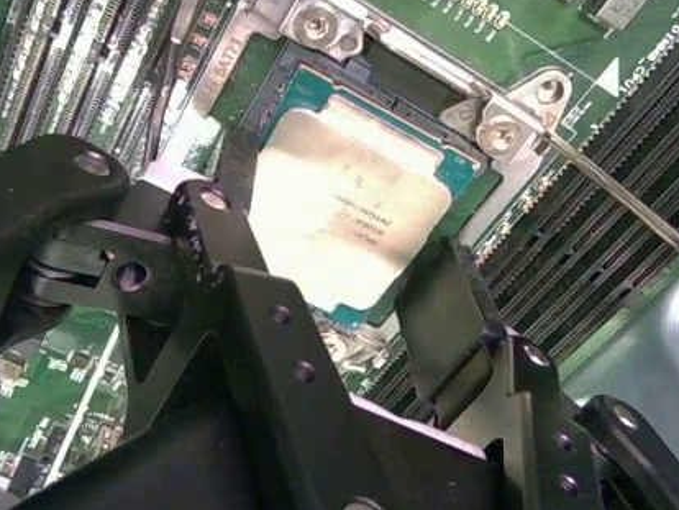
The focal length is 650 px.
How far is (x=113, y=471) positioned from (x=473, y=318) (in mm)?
80

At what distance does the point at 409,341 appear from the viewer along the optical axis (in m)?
0.147

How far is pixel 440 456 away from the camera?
0.292ft

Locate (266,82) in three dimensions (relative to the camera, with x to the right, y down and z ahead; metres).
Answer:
(-0.016, -0.037, 0.139)

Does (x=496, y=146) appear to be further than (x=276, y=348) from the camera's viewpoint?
Yes

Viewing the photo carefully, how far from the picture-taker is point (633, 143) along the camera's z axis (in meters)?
0.150

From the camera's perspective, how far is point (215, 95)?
5.52 inches

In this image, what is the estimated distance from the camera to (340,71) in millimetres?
137

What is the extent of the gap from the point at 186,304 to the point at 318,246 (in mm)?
58

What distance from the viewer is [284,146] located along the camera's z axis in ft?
0.459

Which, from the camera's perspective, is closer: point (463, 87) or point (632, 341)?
point (463, 87)

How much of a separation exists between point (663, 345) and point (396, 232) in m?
0.079

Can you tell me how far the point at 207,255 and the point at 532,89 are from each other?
3.37 inches

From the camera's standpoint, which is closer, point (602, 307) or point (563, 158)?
point (563, 158)

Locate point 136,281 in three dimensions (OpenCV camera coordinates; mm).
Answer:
(-33, 4, 105)

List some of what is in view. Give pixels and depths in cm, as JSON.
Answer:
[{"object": "cpu", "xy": [350, 197], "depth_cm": 14.7}, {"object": "thin latch lever", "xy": [665, 225], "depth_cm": 11.1}, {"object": "motherboard socket", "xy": [320, 25], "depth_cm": 13.1}]

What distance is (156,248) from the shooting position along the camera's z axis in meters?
0.103

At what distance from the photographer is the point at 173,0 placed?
129mm
